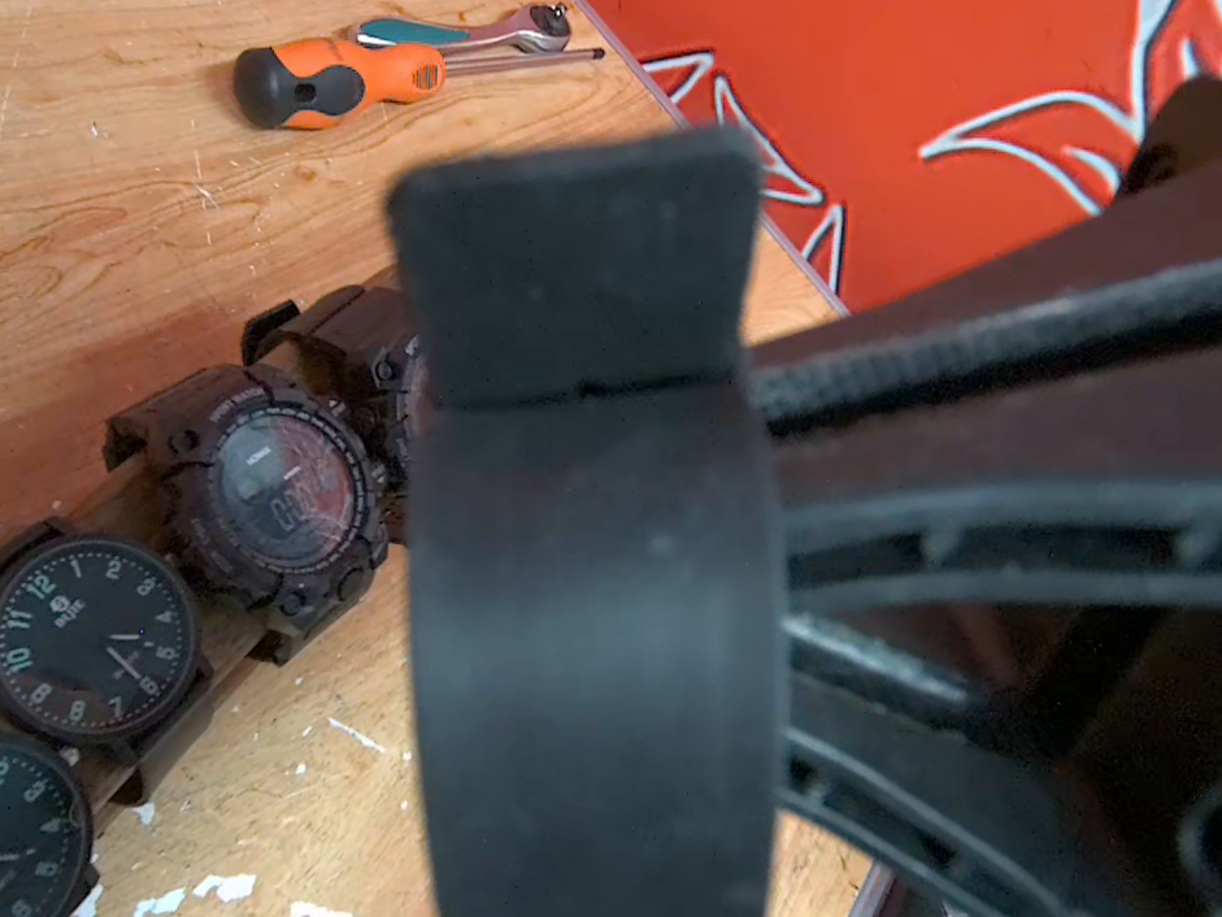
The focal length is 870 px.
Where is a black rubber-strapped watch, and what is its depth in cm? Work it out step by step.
Position in the image: (273, 531)
Edges: (175, 385), (353, 602)
Size in pixels = √((353 - 175)² + (602 - 385)²) = 281 px
Actual size ≈ 6.3 cm
Distance from the camera = focal length · actual size / size in pixels = 870 · 6.3 / 281 = 19.5 cm
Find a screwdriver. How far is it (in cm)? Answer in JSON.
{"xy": [308, 82], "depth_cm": 36.9}
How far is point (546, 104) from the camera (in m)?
0.495
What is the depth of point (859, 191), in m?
0.600
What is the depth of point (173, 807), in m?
0.251
